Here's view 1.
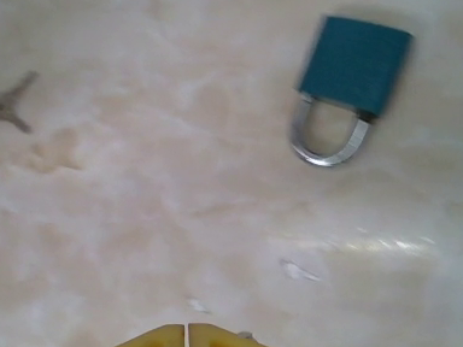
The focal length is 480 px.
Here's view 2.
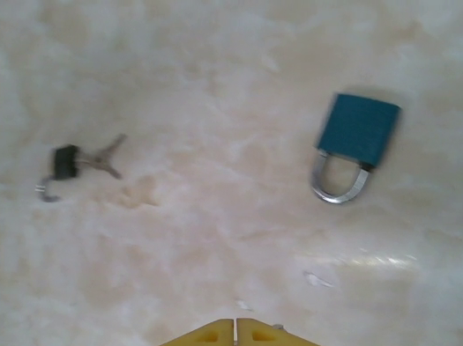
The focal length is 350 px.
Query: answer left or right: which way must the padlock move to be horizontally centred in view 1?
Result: left
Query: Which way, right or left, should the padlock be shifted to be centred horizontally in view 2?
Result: left
